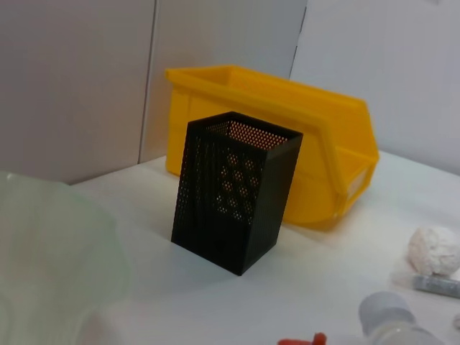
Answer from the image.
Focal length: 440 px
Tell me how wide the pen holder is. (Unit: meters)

0.096

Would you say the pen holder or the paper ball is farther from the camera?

paper ball

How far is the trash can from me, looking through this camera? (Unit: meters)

0.407

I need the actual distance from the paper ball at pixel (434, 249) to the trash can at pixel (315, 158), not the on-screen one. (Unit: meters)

0.129

